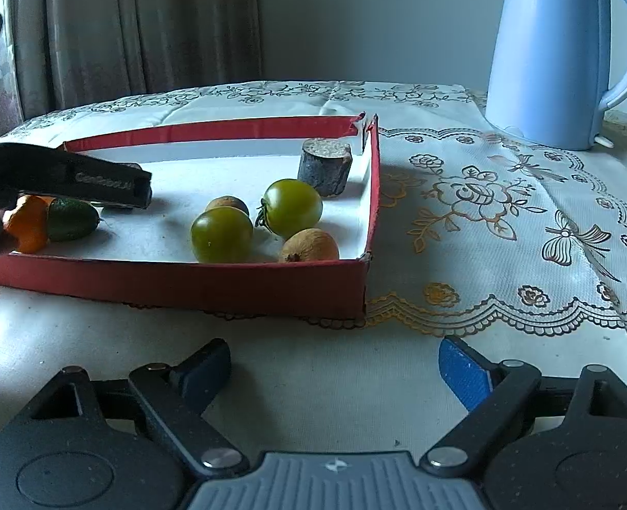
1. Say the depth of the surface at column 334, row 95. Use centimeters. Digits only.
49.1
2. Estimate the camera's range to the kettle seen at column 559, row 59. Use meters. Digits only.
0.305
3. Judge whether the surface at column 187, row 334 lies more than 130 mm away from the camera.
Yes.
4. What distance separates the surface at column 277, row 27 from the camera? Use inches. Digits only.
44.3
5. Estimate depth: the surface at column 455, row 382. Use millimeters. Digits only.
115
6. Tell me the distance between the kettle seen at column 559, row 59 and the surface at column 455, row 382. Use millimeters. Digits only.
377
